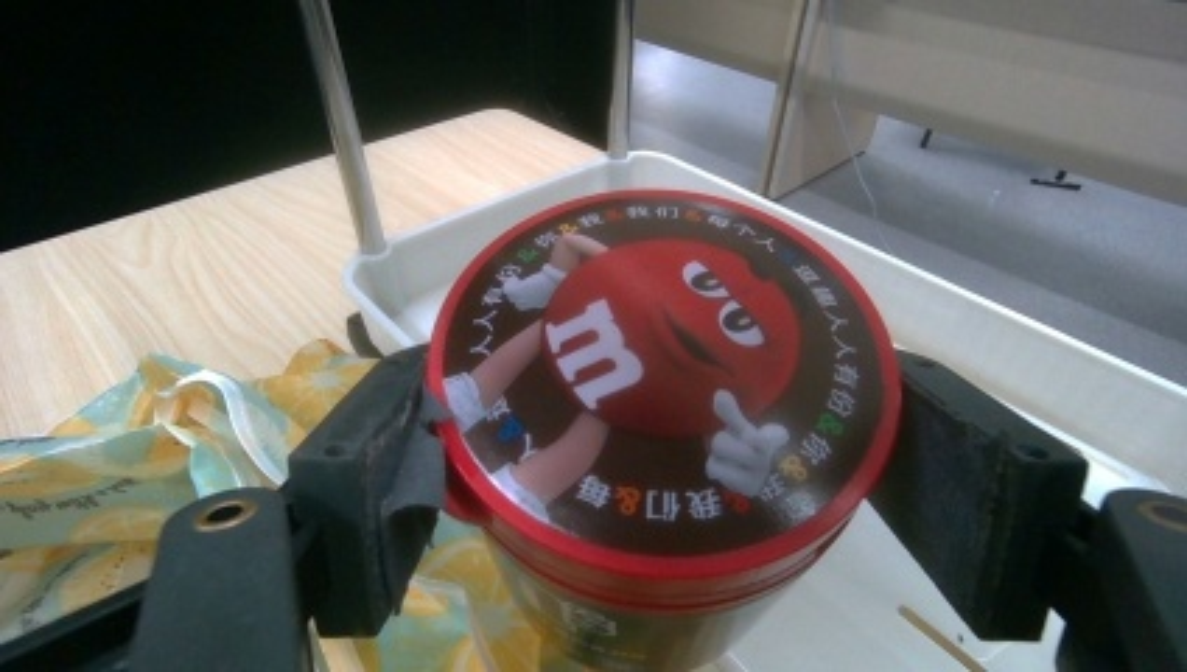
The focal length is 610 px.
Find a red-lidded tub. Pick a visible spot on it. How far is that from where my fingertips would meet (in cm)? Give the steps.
Where the fingertips would meet: at (640, 371), depth ~ 11.2 cm
Red-lidded tub: at (656, 379), depth ~ 8.1 cm
Forward = object depth - fingertip depth = 8.1 - 11.2 = -3.1 cm
Right of the fingertips ~ 0.0 cm
Down from the fingertips ~ -0.1 cm
Distance = sqrt(forward**2 + right**2 + down**2) = sqrt((-3.1)**2 + 0.0**2 + (-0.1)**2) = 3.1 cm
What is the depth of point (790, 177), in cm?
168.1
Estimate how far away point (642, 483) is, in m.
0.073
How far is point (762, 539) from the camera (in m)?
0.070
